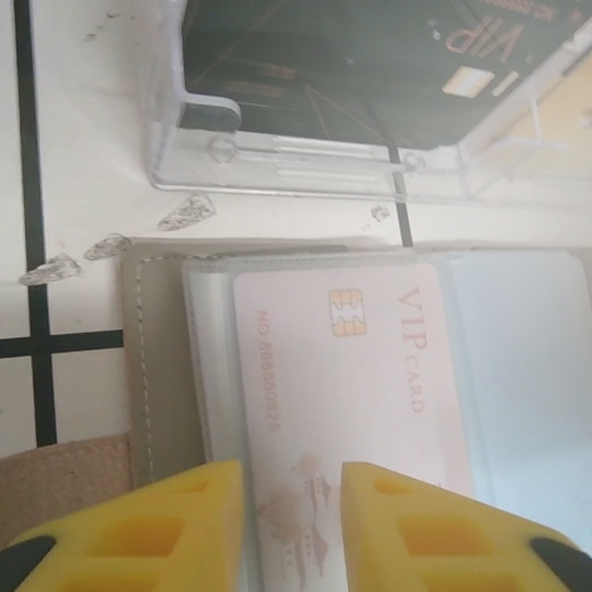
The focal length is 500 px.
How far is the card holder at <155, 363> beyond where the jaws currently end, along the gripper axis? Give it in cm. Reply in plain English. Roughly 2.4 cm ahead of the tips.
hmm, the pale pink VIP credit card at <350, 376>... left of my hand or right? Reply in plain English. Right, I think.
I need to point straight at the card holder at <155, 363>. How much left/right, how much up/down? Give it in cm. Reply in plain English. 3.0 cm to the left and 1.1 cm up, then it's aligned.
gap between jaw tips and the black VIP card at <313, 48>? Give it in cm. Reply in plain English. It measures 9.0 cm.
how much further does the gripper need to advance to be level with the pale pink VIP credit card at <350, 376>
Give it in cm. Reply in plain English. 3.2 cm ahead.
